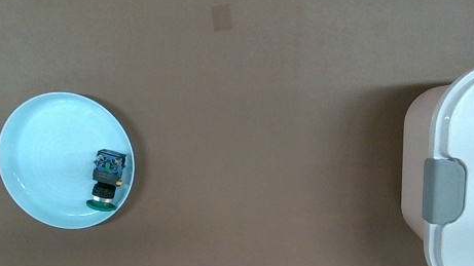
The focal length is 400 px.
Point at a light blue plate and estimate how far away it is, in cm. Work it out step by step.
Pixel: (52, 137)
Opposite edges: (66, 92), (66, 228)
Span in pixels = 228 − 92 = 136 px
Real span ≈ 18.5 cm
Depth = focal length × real span / span in pixels = 400 × 18.5 / 136 = 54.4 cm
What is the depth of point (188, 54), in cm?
51.0
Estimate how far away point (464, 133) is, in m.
0.369
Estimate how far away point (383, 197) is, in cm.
54.1
